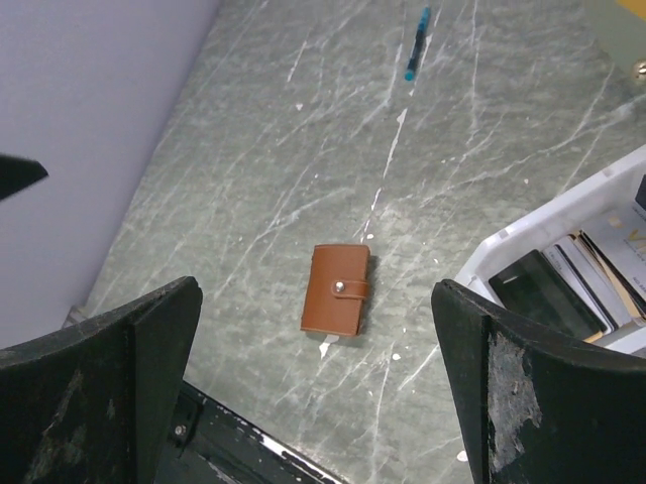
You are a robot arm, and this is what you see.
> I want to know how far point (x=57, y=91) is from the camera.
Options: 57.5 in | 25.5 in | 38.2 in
25.5 in
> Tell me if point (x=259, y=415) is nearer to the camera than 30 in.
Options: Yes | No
Yes
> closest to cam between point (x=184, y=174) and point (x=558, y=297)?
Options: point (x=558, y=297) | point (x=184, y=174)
point (x=558, y=297)
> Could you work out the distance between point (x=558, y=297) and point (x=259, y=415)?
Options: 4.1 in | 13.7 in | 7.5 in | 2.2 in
13.7 in
